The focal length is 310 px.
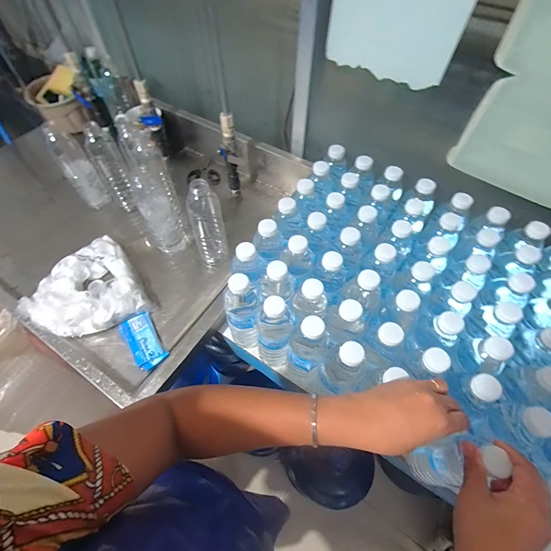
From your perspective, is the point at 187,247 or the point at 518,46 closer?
the point at 518,46

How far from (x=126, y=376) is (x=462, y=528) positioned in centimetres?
52.1

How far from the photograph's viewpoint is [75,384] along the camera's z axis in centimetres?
95.7

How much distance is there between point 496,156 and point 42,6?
140.6 cm

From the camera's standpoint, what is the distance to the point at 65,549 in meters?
0.190

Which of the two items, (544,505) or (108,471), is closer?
(108,471)

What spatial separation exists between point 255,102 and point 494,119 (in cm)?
50.7

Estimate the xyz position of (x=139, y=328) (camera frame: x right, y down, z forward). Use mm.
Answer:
(-265, 104, 581)

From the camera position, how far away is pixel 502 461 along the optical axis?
1.069 ft

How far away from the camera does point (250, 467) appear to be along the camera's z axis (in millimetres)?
1167

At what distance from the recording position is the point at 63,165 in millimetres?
670

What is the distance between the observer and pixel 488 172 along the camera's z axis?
0.556m

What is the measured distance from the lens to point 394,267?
52.1cm

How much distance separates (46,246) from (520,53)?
1.704m

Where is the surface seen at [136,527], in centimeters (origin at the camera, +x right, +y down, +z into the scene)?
(-11.3, 20.4, 23.8)

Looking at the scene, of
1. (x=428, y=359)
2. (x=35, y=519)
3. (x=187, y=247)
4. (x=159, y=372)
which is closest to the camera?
(x=35, y=519)

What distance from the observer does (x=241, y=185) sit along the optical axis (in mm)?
787

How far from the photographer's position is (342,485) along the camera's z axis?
2.814ft

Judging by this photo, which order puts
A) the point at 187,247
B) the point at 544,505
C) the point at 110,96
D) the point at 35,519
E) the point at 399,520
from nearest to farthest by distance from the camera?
the point at 35,519
the point at 544,505
the point at 187,247
the point at 110,96
the point at 399,520

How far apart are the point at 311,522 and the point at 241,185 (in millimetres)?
1202

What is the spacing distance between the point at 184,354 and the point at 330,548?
1003 millimetres

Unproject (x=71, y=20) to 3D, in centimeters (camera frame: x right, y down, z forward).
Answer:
(-61.7, -76.6, 92.9)

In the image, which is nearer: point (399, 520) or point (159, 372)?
point (159, 372)
